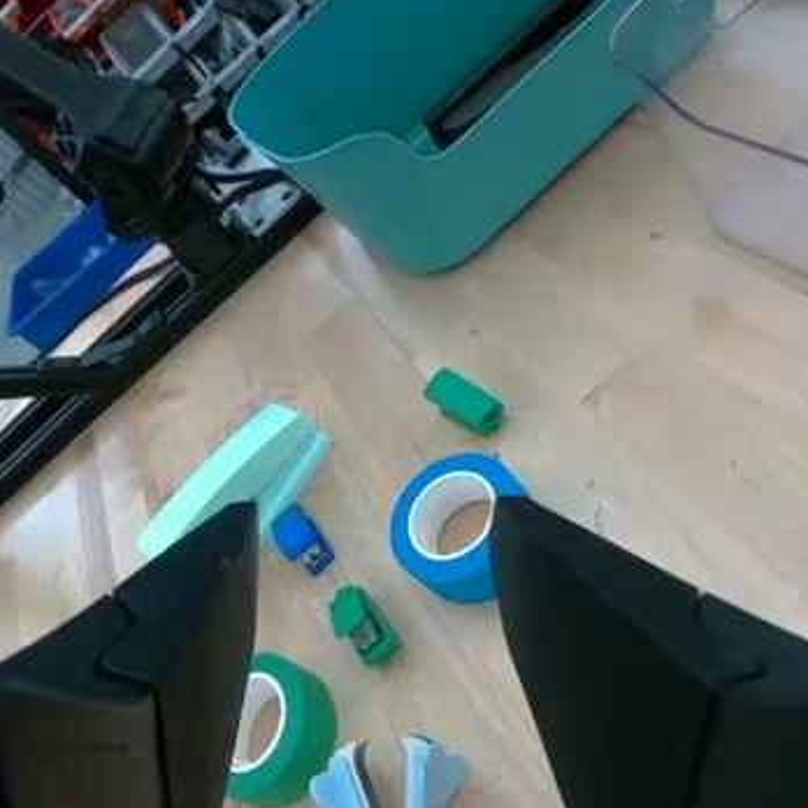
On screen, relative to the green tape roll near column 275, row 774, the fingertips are higher.
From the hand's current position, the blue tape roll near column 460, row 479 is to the right.
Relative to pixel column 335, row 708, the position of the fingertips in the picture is higher.
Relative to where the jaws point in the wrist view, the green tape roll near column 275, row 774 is 198 mm down.
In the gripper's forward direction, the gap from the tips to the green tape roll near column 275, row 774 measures 141 mm.
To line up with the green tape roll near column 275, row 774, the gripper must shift left.
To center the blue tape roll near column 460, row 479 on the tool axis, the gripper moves 60 mm right and 97 mm down.
